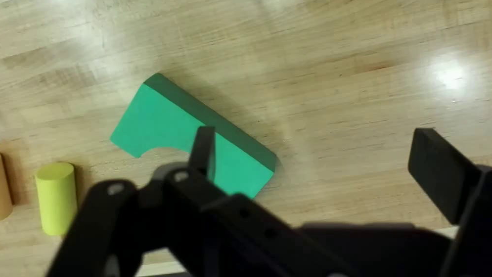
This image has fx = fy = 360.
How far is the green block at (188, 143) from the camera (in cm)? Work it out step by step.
Actual size ≈ 15.1 cm
Opposite edges: (130, 104), (259, 191)
Size in pixels = sqrt((259 - 130)^2 + (191 - 104)^2) = 156 px
Distance from the camera = focal length * actual size / size in pixels = 360 * 15.1 / 156 = 34.8 cm
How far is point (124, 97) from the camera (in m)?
0.39
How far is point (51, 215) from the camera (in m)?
0.41
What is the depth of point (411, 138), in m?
0.36
